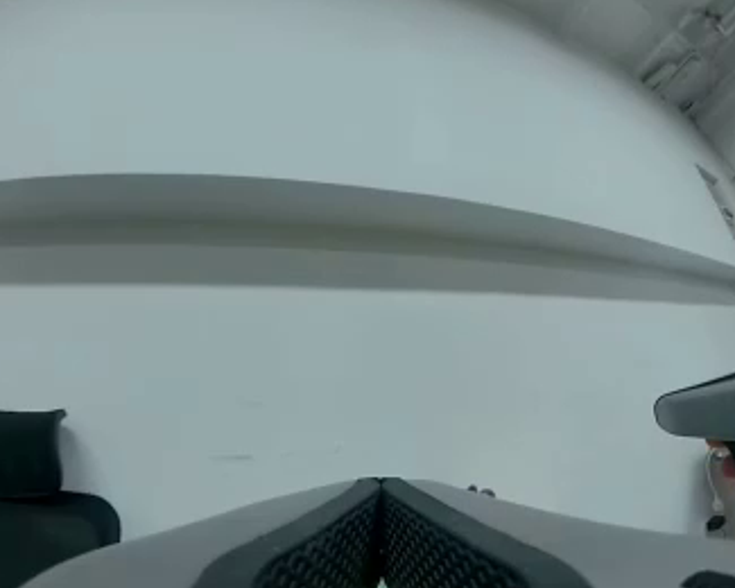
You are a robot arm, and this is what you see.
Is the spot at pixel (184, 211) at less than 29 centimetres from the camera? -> No
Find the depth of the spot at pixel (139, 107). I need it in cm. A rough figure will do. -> 61 centimetres
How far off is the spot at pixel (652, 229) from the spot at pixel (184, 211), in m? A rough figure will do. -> 1.46 metres
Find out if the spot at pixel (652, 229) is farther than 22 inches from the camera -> Yes
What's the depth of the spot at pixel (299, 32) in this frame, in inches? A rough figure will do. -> 34 inches
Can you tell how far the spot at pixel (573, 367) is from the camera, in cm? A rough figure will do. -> 86 centimetres
